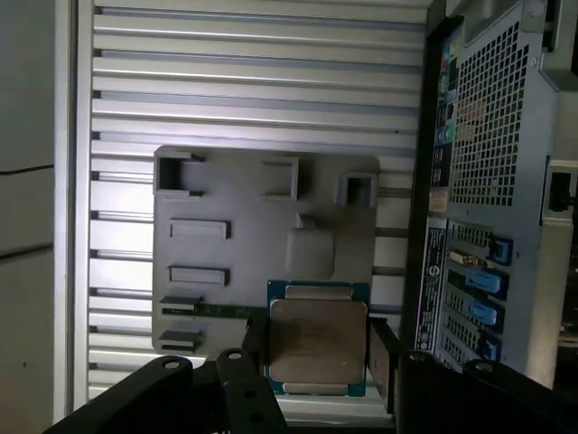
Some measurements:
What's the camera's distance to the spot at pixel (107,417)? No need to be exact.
8 centimetres

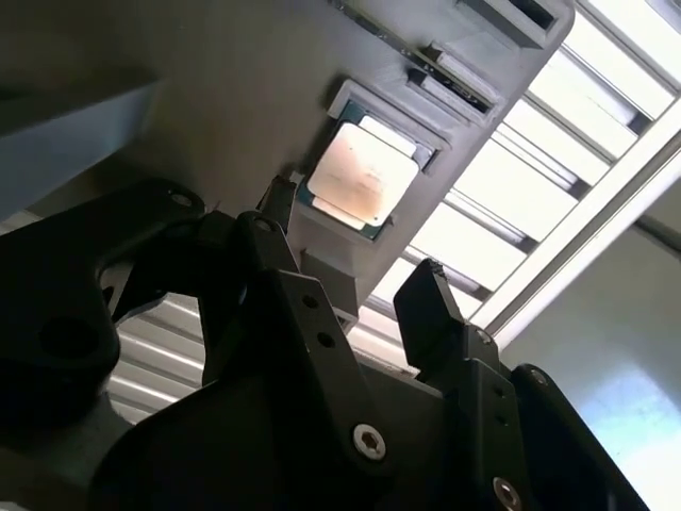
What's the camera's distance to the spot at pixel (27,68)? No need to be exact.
18 centimetres

